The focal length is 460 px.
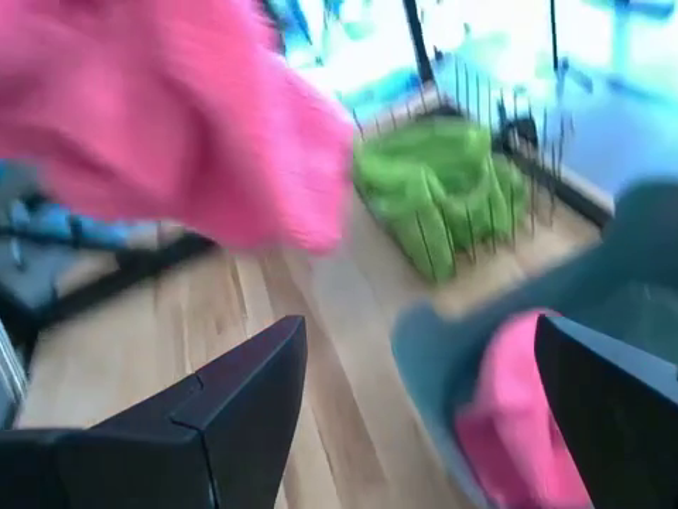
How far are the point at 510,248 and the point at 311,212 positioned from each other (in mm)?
398

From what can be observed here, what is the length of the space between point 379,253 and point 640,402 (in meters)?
0.529

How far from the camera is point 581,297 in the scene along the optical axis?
0.407 meters

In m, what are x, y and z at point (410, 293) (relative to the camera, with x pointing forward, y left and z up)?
(0.525, -0.083, -0.045)

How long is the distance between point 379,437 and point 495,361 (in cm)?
13.0

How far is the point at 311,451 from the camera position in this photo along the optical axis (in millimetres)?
431

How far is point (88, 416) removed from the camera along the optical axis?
0.578m

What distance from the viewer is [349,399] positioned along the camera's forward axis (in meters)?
0.455

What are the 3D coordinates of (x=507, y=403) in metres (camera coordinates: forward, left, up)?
(0.331, -0.126, -0.111)

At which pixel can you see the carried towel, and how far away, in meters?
(120, 115), 0.149 meters

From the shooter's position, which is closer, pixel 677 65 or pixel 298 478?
pixel 298 478

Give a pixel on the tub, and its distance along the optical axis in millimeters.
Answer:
(658, 269), 387 millimeters

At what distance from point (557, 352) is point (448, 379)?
0.327 meters

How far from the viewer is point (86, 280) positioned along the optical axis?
78.1 cm

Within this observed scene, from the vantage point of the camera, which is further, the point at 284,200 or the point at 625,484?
the point at 284,200

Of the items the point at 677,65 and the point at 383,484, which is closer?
the point at 383,484

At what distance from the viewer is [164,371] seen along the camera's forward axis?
58.5 centimetres

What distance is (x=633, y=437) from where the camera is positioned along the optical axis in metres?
0.068

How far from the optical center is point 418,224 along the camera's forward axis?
46.6 centimetres
